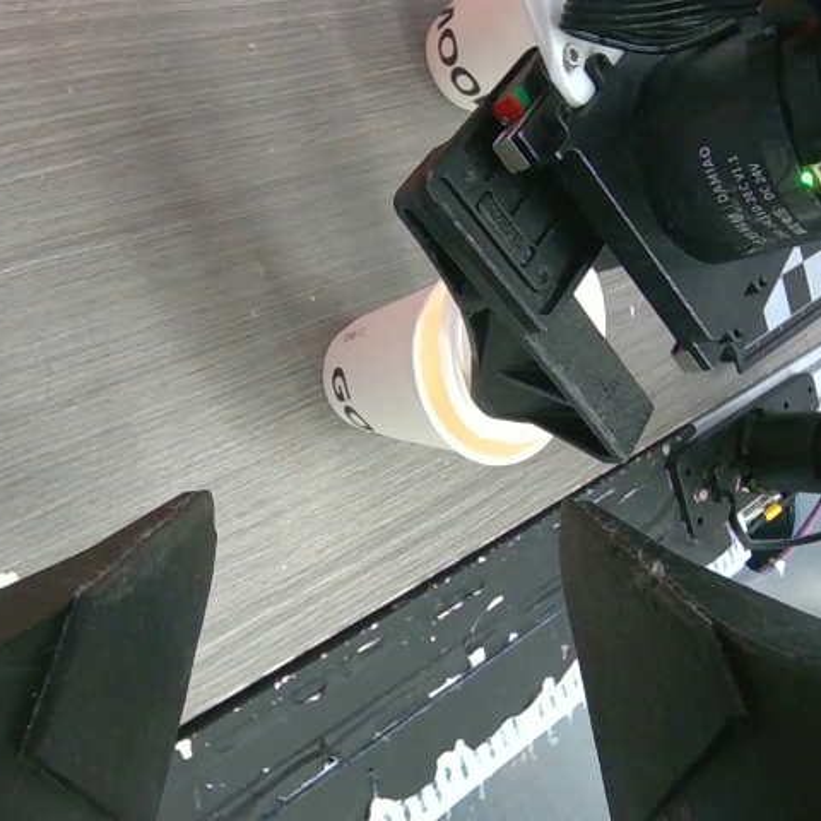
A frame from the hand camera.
Compared with the fingertips, the cup @ (399, 358) sits off to the side by 0.4 centimeters right.
Looking through the camera, the cup @ (399, 358) is about 30.6 centimeters away.
